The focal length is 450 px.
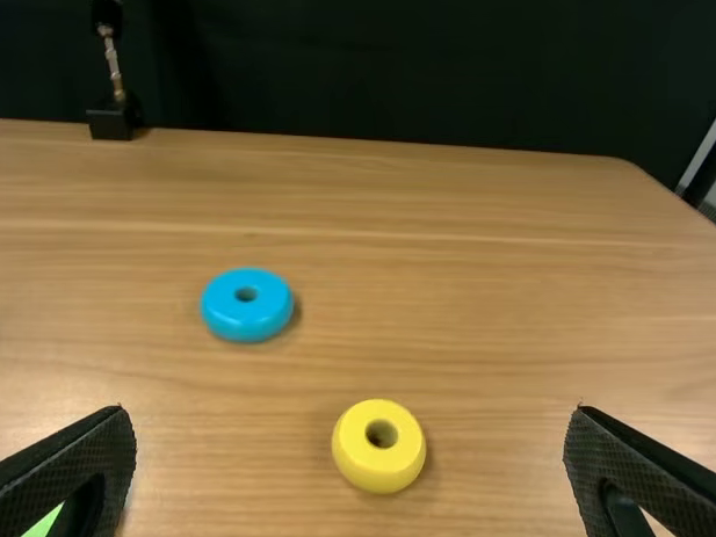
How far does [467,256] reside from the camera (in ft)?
1.34

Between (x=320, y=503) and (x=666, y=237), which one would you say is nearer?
(x=320, y=503)

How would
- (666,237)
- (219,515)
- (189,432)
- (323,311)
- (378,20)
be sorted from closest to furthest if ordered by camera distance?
(219,515), (189,432), (323,311), (666,237), (378,20)

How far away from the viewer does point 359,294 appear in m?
0.35

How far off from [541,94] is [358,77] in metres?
0.28

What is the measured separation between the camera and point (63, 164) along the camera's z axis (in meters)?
0.47

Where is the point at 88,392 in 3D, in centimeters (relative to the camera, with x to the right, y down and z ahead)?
(-15.7, 7.2, 25.7)

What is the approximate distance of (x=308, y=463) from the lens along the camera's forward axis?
238 mm

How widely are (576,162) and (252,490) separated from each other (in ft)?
1.93

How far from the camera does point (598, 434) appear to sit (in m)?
0.08

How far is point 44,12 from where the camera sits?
0.60 meters

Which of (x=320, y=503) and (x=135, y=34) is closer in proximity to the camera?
(x=320, y=503)

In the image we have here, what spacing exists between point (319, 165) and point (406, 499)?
39.2cm

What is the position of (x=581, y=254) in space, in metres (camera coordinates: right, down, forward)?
(0.214, -0.013, 0.433)

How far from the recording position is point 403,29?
0.63 m

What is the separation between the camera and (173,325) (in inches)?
12.05

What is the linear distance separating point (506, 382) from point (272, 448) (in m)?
0.16

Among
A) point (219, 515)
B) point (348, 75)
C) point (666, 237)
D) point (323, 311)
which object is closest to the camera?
point (219, 515)

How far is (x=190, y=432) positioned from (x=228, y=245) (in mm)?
181

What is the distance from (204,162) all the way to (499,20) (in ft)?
1.47

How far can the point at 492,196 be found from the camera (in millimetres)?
513

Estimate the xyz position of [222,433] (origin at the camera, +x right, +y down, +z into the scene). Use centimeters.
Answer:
(-7.5, 9.1, 24.6)

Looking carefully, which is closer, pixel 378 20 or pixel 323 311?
pixel 323 311
